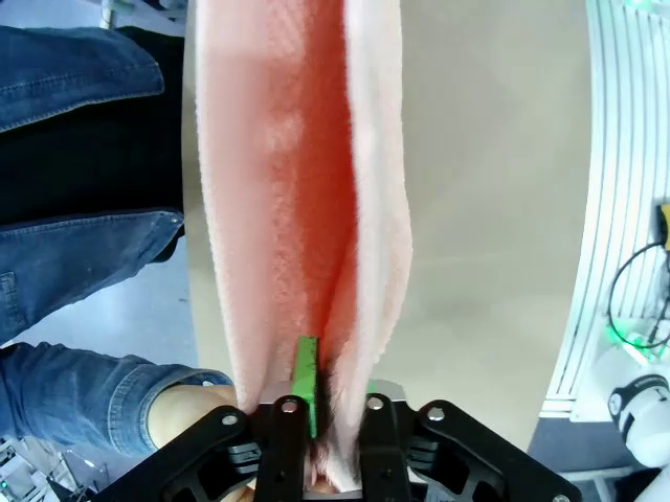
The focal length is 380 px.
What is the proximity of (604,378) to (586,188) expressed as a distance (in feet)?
1.252

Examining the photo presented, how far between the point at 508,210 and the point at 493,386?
268mm

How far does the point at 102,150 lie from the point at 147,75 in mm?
141

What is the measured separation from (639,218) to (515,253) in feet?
1.047

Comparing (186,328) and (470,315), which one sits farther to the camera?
(186,328)

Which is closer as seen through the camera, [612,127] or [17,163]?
[17,163]

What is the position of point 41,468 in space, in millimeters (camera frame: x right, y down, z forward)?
(-2829, 2043, 2460)

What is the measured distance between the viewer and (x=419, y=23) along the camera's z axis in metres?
0.427

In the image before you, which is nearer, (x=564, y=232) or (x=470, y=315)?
(x=564, y=232)

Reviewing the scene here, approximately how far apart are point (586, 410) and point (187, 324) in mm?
1673

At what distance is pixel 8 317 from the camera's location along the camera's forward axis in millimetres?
327

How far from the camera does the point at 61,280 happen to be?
15.41 inches

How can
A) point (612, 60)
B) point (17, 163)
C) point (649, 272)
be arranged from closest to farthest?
point (17, 163)
point (612, 60)
point (649, 272)

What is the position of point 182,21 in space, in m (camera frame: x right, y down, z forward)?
(-0.685, -1.070, 1.400)

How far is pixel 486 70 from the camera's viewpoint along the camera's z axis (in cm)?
42.3

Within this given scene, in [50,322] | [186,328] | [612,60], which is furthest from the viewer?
[50,322]

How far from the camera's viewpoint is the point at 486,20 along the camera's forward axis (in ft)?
1.324

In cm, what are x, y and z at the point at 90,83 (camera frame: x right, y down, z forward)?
(-30.2, -21.6, 37.0)

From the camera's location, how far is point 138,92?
45.3cm

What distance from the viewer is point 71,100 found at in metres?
0.350

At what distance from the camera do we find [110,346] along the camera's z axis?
1954 millimetres

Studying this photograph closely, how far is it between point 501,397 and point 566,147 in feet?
1.254

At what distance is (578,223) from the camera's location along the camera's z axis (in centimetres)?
44.1
